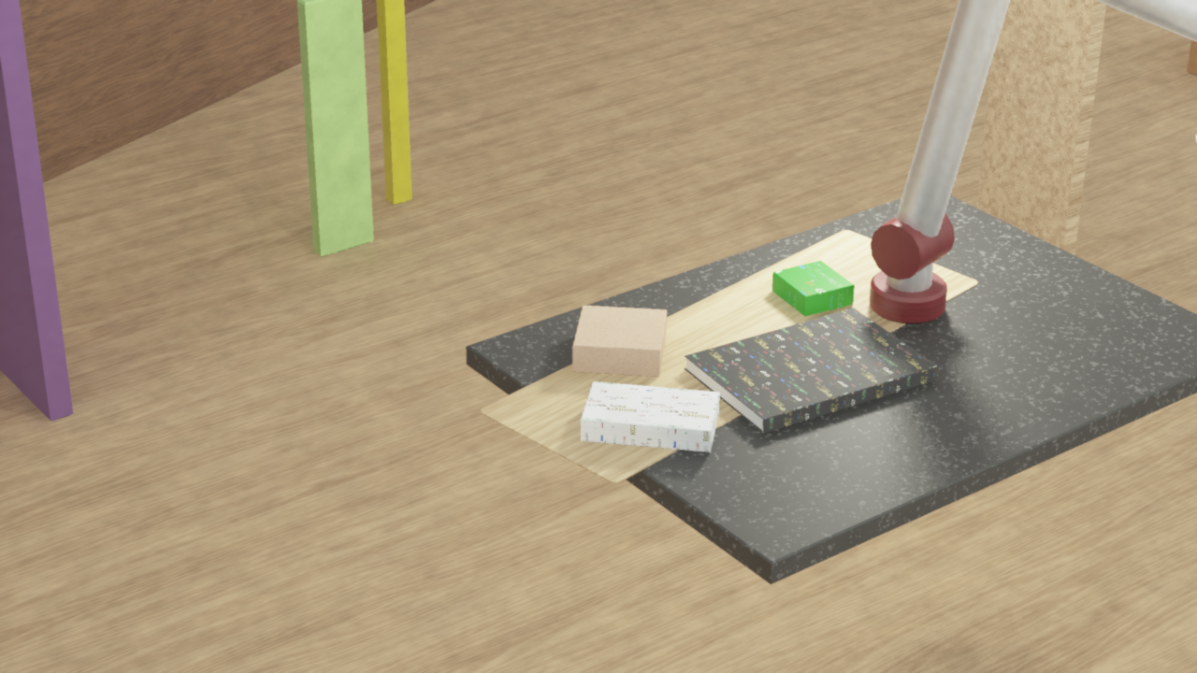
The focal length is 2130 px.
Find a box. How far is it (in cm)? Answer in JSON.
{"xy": [620, 340], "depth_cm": 245.6}
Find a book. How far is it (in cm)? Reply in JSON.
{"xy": [810, 369], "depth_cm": 243.6}
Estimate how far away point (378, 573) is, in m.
3.452
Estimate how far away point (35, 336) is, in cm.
379.1
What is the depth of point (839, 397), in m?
2.383
